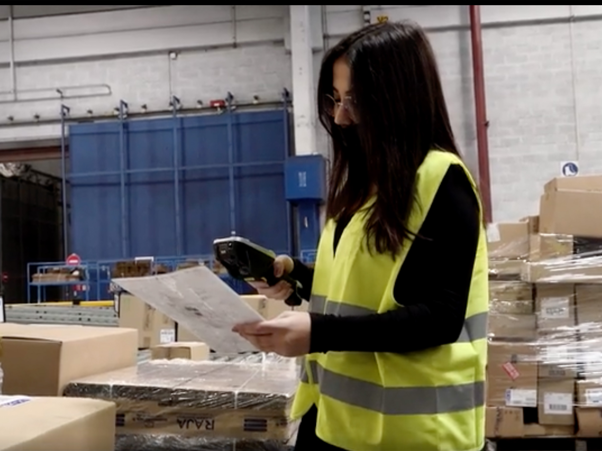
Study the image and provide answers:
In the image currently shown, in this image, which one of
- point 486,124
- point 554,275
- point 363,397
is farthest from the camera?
point 486,124

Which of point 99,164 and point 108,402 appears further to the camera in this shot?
point 99,164

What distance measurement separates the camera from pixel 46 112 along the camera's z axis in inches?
262

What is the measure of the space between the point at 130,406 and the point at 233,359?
0.92m

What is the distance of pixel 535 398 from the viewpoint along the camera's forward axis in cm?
317

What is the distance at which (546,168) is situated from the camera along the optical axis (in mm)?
5703

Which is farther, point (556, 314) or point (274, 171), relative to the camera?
point (274, 171)

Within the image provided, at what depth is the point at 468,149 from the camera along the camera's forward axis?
5.86m

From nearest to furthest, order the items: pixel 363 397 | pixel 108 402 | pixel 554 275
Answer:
1. pixel 363 397
2. pixel 108 402
3. pixel 554 275

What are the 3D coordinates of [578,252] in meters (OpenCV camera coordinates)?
(1.31, 0.13, 3.04)

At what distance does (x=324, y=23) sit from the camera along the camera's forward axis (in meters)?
6.12

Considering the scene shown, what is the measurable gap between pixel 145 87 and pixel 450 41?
3.03m

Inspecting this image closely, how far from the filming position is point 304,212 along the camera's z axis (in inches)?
227

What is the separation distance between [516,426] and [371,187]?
2.54 metres

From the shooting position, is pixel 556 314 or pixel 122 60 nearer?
pixel 556 314

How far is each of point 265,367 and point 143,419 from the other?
0.52 m

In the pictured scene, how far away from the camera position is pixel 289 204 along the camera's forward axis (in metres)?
6.02

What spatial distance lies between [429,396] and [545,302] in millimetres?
2448

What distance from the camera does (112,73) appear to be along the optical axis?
6578 mm

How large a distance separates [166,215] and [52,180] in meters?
3.60

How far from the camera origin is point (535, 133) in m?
5.76

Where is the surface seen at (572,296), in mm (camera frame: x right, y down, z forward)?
(1318, 346, 3119)

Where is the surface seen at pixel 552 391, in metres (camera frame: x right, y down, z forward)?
(1.23, 0.81, 3.16)
